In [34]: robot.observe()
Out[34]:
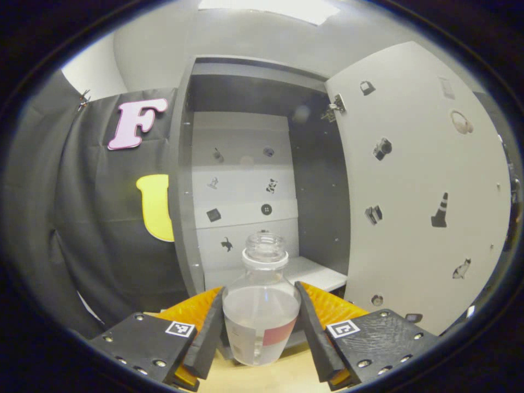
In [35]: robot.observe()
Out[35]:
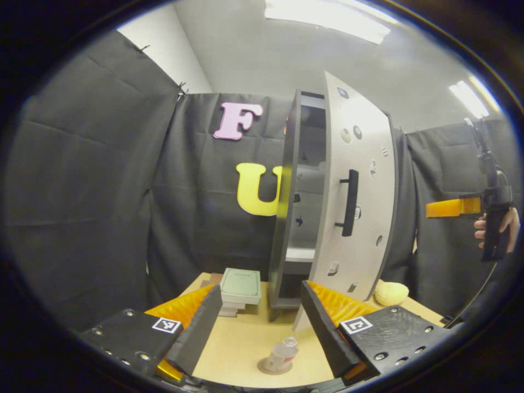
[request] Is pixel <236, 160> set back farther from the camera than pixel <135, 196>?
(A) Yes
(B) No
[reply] (A)
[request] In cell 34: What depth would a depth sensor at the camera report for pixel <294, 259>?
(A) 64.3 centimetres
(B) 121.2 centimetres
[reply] (A)
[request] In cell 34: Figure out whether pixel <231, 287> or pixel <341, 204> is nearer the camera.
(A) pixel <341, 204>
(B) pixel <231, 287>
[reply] (B)
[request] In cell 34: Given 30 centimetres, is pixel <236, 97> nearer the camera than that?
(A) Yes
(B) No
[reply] (B)
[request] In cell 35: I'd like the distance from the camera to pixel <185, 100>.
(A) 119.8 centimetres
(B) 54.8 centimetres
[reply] (A)
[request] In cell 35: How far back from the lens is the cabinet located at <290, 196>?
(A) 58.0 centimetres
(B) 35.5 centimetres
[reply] (A)
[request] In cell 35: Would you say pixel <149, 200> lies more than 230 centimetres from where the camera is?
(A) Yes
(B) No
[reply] (B)
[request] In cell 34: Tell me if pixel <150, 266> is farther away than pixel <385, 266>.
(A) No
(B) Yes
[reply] (B)
